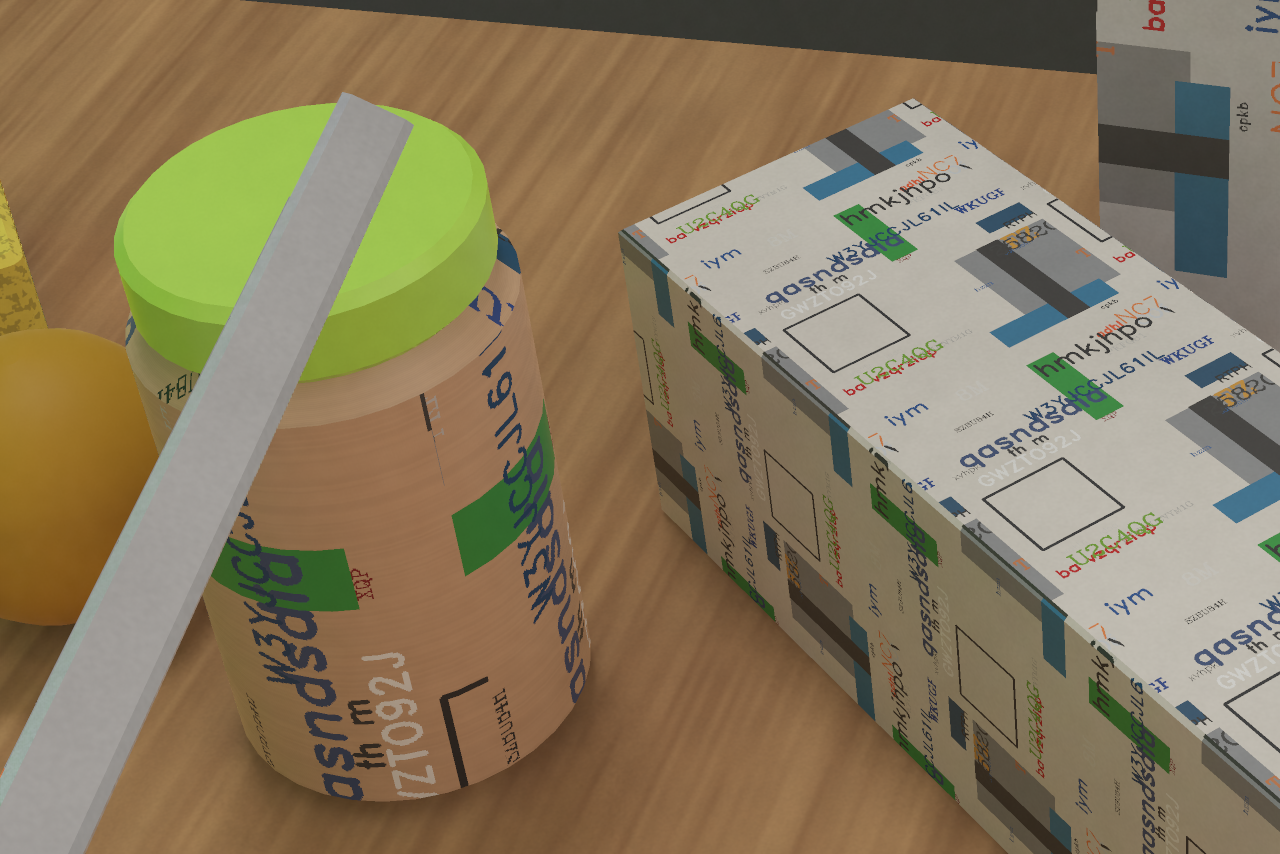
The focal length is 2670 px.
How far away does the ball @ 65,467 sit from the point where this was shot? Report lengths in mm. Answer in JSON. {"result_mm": 483}
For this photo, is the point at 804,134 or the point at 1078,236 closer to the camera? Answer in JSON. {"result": "point at 1078,236"}
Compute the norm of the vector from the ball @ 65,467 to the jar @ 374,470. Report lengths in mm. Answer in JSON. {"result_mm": 90}
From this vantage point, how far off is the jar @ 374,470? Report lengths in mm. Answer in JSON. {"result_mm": 418}
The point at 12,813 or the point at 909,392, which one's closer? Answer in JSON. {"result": "point at 12,813"}
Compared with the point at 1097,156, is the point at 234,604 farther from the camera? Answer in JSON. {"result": false}
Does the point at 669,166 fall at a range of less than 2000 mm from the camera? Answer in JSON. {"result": true}
